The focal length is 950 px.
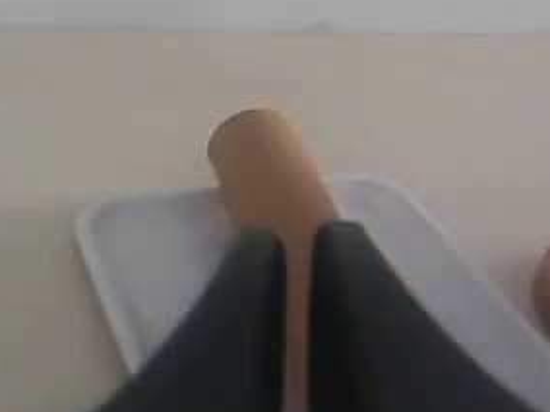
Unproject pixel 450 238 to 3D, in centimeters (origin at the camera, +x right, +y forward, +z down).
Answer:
(9.6, 52.3, 1.8)

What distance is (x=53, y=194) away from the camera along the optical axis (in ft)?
1.679

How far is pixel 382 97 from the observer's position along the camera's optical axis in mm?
689

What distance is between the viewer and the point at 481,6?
821 mm

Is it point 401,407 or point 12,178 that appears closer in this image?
point 401,407

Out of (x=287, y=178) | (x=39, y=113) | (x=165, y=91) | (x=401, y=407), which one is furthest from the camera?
(x=165, y=91)

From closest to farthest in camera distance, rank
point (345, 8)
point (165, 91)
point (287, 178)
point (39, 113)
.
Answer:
point (287, 178), point (39, 113), point (165, 91), point (345, 8)

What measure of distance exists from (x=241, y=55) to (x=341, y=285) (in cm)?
62.3

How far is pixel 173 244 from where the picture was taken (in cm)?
49.1

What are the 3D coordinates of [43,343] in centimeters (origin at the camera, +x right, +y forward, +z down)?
(-9.7, 41.6, 5.7)

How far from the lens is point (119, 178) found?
1.757ft

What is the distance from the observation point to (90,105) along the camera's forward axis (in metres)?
0.602

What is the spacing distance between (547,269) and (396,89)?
0.239 meters

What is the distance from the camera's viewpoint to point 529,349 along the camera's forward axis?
1.524 feet

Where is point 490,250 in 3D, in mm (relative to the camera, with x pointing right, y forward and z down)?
(121, 538, 24)

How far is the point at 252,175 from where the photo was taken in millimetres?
468

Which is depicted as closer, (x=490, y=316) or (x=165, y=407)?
(x=165, y=407)

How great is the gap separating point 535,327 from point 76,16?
0.398 metres

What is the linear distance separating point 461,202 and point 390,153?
2.43 inches

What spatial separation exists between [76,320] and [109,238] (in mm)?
61

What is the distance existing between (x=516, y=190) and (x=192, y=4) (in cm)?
28.5

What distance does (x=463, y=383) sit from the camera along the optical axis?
0.082 metres

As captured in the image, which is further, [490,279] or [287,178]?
[490,279]
